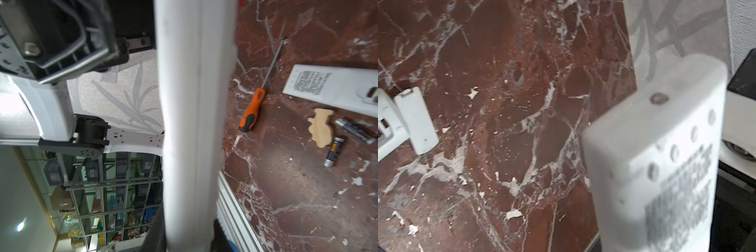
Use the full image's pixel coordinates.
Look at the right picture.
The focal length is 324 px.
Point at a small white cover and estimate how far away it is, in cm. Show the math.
Position in the image: (413, 116)
Edge pixels: (404, 90), (430, 150)
Apparent size = √((430 - 404)² + (150 - 90)²) = 65 px
Real size ≈ 6.1 cm
Distance from the camera = focal length · real size / apparent size = 324 · 6.1 / 65 = 30.4 cm
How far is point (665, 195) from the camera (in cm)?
9.2
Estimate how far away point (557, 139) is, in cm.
48.9
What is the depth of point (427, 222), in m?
0.326
